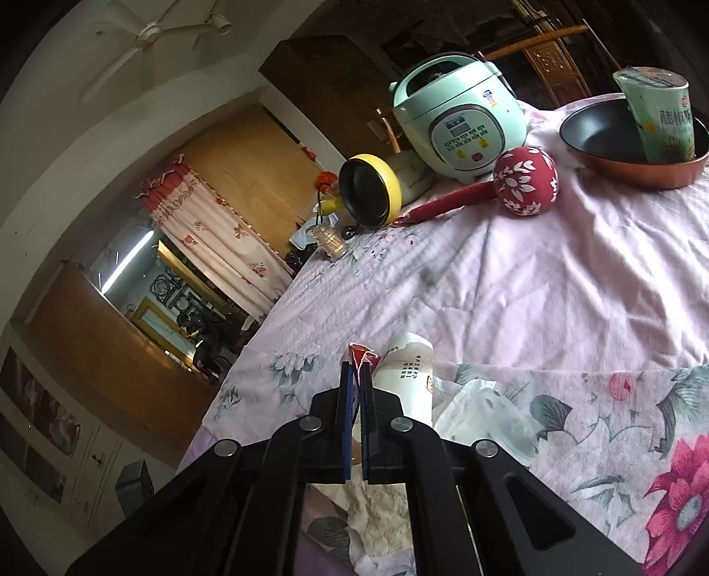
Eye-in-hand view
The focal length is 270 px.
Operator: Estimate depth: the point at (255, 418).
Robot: 34.9 centimetres
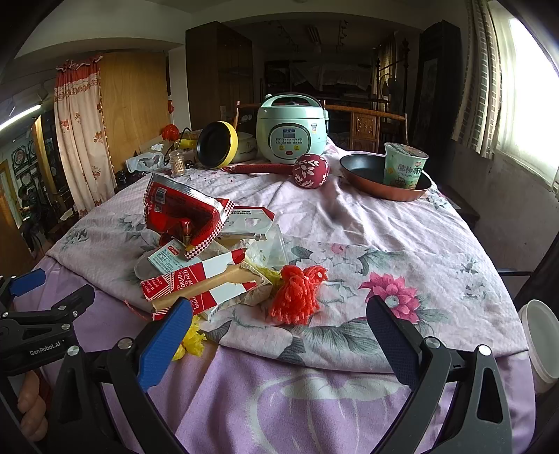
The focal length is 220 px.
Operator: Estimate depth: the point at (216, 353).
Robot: 17.8 centimetres
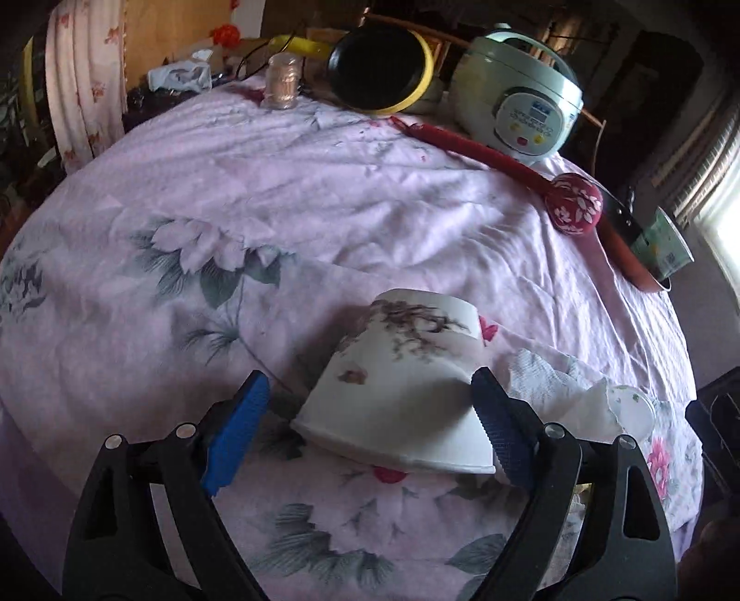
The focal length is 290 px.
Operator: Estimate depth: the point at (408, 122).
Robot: 33.6 centimetres
